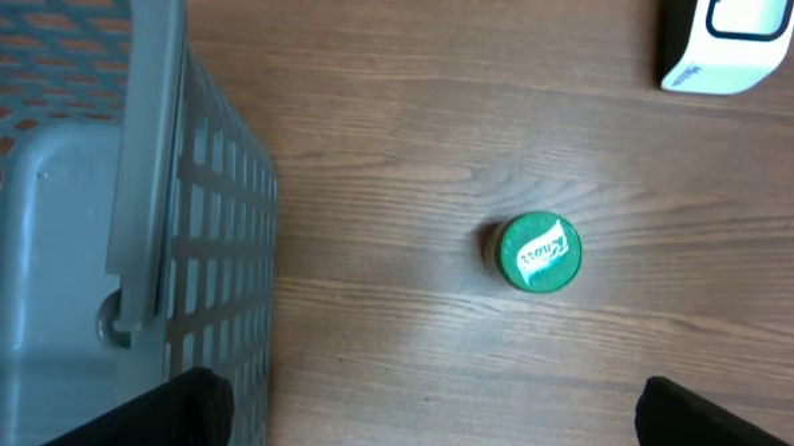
Tell me the along-axis distance from the gripper's tips to the basket at (x=138, y=179). I need it in cm. No need to be exact. Tell me briefly. -> 7 cm forward.
What translation, sideways and vertical only, points the jaws at the basket at (x=138, y=179), in cm? No need to be exact. Reply in plain English. -> Needs 10 cm to the left and 3 cm up to point at the basket at (x=138, y=179).
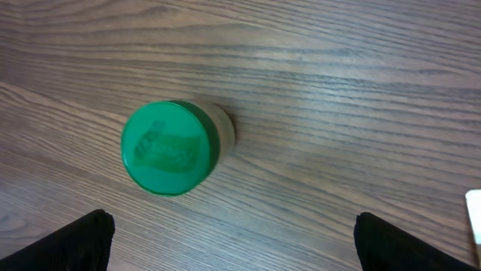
Tell me the along-axis distance from the gripper's tips to the green lid at (x=170, y=143). I need it in cm. No need to be exact. Tell me briefly. -> 7 cm forward.
